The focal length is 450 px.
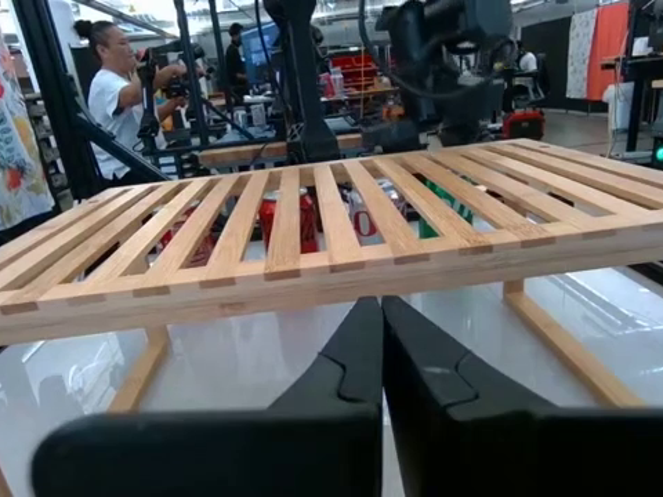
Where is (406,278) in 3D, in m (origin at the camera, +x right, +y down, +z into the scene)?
(0.030, 0.012, 0.179)

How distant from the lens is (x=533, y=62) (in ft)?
16.028

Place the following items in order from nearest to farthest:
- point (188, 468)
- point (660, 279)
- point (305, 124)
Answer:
point (188, 468)
point (660, 279)
point (305, 124)

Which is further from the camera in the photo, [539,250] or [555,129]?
[555,129]

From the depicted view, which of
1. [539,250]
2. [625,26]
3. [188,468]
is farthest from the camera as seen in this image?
[625,26]

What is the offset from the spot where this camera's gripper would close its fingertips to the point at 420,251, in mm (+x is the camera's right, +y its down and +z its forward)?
(24, -17, 69)

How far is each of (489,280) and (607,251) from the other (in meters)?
0.052

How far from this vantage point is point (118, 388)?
1.350ft

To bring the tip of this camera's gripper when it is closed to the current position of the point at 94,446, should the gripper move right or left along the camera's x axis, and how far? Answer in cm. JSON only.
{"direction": "left", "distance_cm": 3.0}

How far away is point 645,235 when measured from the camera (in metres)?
0.186

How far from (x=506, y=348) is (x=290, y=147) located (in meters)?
0.452

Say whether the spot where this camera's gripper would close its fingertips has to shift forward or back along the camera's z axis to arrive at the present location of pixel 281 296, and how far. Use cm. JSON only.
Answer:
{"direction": "forward", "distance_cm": 6.6}

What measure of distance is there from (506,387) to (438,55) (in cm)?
46.7

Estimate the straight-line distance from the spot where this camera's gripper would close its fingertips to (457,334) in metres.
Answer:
0.345

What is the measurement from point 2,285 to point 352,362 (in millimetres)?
177

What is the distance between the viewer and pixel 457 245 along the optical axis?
0.594ft

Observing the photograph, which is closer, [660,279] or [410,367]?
[410,367]

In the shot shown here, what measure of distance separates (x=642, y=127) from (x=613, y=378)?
15.672 ft

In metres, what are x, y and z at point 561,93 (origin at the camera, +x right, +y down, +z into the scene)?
(2.637, -1.780, 5.072)

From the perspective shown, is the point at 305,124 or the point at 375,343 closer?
the point at 375,343

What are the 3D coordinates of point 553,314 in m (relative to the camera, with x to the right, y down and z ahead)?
(0.221, 0.065, 0.444)

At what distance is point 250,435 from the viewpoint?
36 mm

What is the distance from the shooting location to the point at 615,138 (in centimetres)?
433.8

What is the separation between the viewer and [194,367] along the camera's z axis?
430 mm

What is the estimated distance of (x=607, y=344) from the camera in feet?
1.256

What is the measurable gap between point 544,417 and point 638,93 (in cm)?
491.9

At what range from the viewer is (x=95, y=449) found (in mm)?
36
